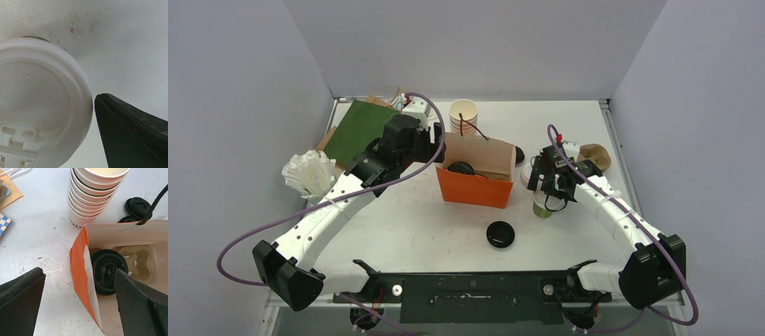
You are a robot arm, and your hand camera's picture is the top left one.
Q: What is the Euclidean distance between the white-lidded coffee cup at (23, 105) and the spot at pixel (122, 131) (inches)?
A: It comes to 2.2 inches.
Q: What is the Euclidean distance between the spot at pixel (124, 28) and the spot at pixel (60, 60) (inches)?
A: It comes to 5.7 inches.
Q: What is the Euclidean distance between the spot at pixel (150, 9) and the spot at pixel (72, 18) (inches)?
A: It comes to 3.1 inches.
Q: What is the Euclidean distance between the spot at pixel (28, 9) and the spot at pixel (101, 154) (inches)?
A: It comes to 7.6 inches.
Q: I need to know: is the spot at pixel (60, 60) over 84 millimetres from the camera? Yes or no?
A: Yes.
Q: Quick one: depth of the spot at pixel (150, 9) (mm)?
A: Close to 256 millimetres.
